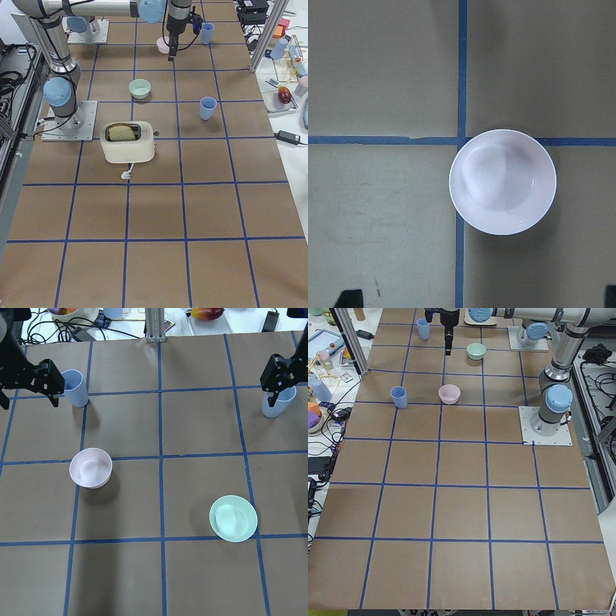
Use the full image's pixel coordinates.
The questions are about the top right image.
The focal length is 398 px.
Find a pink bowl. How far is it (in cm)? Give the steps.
Position in the image: (501, 181)
Opposite edges: (449, 182), (556, 182)
Size in pixels = 556 - 449 = 107 px
Real size ~ 12.1 cm
Distance = focal length * real size / size in pixels = 398 * 12.1 / 107 = 45.0 cm
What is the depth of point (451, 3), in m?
0.46
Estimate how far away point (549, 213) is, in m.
0.49
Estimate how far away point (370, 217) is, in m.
0.50
